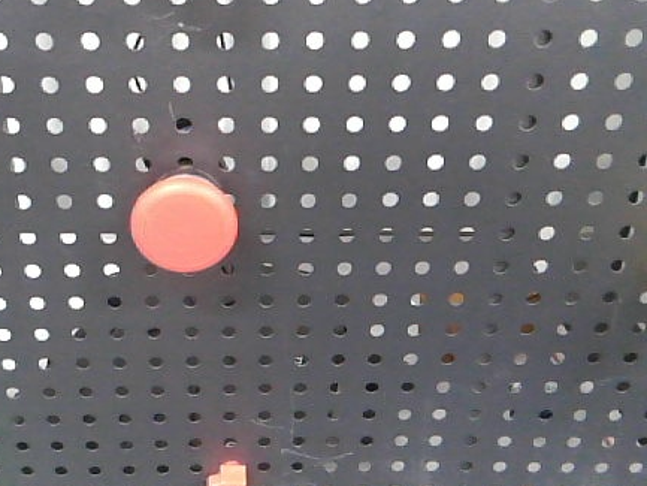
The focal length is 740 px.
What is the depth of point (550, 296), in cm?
30.8
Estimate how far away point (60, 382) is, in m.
0.323
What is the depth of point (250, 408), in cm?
33.2
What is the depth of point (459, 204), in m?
0.286
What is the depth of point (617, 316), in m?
0.313
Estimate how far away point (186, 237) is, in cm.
26.6
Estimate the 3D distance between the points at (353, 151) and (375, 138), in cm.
1.0
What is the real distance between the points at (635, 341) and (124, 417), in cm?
22.7
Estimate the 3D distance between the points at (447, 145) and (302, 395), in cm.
13.1
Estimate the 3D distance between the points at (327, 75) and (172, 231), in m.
0.079
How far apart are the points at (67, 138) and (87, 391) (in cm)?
12.0
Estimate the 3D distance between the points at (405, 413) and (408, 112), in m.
0.147
